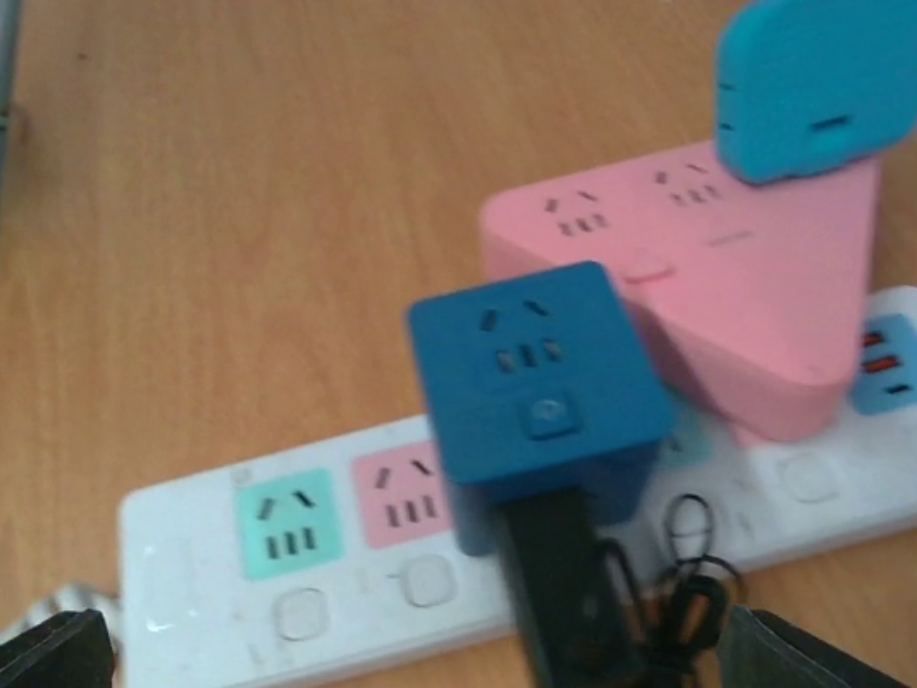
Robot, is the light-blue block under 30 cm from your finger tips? Yes.
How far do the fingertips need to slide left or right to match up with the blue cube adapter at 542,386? Right 3.3 cm.
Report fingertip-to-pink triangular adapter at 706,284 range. 17.2 cm.
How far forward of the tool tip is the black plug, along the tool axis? 5.7 cm.
